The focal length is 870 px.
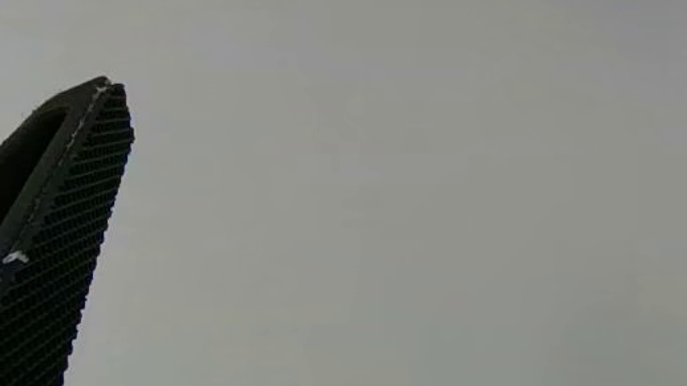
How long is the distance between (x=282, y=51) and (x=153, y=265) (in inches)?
5.28

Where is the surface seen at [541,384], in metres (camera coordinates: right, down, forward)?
(0.058, 0.056, 0.254)

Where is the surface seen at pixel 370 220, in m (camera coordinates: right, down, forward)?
(0.010, 0.009, 0.308)

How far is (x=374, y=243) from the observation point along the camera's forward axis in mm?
300

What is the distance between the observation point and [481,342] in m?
0.27

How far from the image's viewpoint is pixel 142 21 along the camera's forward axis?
417 millimetres

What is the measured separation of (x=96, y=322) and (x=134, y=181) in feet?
0.22

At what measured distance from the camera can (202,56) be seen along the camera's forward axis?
39.3cm

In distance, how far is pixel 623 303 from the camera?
274mm

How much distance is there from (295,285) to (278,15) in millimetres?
173

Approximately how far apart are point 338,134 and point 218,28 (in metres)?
0.10

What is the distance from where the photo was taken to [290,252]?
0.30 metres

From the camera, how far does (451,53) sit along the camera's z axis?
1.258 ft

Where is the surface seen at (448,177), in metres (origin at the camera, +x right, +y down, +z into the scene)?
(0.040, -0.006, 0.323)

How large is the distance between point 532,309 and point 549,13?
0.18m

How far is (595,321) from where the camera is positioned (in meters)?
0.27

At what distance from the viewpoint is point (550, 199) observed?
311 millimetres

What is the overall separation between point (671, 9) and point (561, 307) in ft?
0.66
